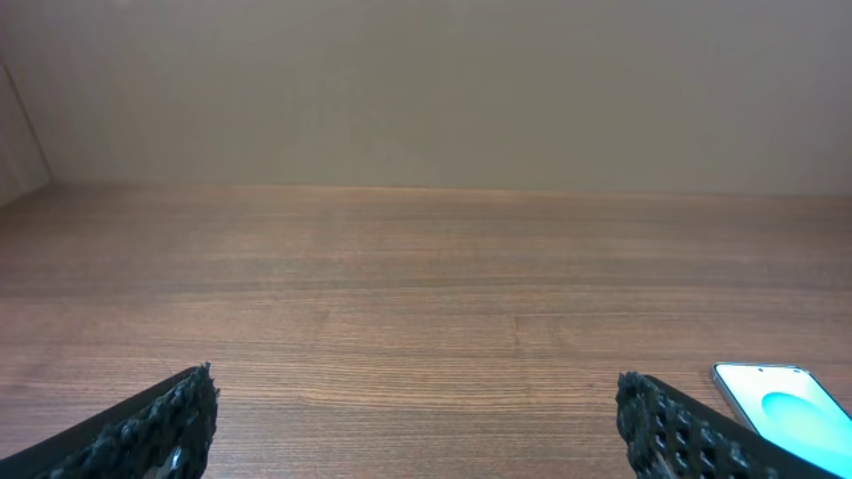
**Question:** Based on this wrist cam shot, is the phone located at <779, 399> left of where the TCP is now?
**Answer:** No

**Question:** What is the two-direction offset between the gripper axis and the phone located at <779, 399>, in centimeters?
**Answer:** Right by 24.8 cm, then down by 16.0 cm

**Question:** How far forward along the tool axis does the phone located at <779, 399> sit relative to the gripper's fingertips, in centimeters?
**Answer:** Around 15.0 cm

